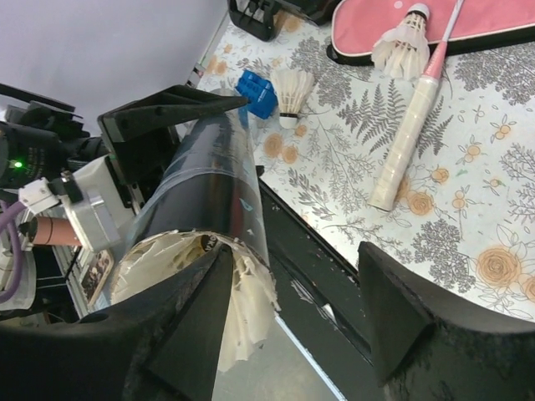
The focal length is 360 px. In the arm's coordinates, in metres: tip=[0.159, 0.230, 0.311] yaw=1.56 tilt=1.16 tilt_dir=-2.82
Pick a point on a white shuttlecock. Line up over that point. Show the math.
White shuttlecock: pixel (400, 50)
Going straight down, the gripper lands at: (465, 260)
Error right in the picture ≈ -0.034 m
Error up in the picture ≈ 0.230 m
Picture right, in the arm's axes = (cos(yaw), sin(yaw)) = (cos(1.56), sin(1.56)) = (0.011, 1.000)
Picture up, in the arm's axes = (-sin(yaw), cos(yaw)) = (-1.000, 0.011)
Move = error right × picture right + error up × picture up = -0.034 × (0.011, 1.000) + 0.230 × (-1.000, 0.011) = (-0.230, -0.031) m
Goal = tip + move = (0.159, 0.230) + (-0.230, -0.031) = (-0.071, 0.199) m
Distance to move = √((-0.230)² + (-0.031)²) = 0.232 m
Lined up to begin with (within 0.02 m)? 0.232 ≥ 0.02, so no
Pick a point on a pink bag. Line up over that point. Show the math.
Pink bag: pixel (496, 24)
Going straight down, the gripper lands at: (465, 260)
Error right in the picture ≈ 0.054 m
Error up in the picture ≈ 0.252 m
Picture right, in the arm's axes = (cos(yaw), sin(yaw)) = (cos(1.56), sin(1.56)) = (0.011, 1.000)
Picture up, in the arm's axes = (-sin(yaw), cos(yaw)) = (-1.000, 0.011)
Move = error right × picture right + error up × picture up = 0.054 × (0.011, 1.000) + 0.252 × (-1.000, 0.011) = (-0.251, 0.057) m
Goal = tip + move = (0.159, 0.230) + (-0.251, 0.057) = (-0.092, 0.287) m
Distance to move = √((-0.251)² + 0.057²) = 0.257 m
Lined up to begin with (within 0.02 m)? 0.257 ≥ 0.02, so no
